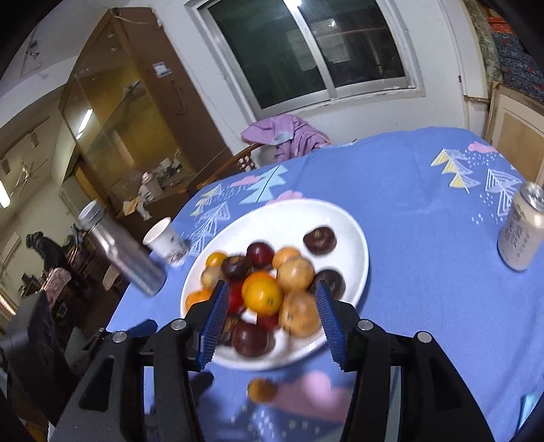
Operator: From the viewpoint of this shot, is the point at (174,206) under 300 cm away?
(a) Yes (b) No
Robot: (a)
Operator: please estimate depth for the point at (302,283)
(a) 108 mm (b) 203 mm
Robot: (b)
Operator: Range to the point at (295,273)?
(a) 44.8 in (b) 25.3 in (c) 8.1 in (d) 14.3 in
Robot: (c)
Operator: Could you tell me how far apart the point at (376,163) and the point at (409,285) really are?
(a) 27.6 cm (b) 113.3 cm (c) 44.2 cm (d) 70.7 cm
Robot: (a)
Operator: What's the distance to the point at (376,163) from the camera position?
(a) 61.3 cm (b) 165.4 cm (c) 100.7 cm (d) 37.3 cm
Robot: (d)
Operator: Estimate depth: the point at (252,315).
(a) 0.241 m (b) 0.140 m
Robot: (a)
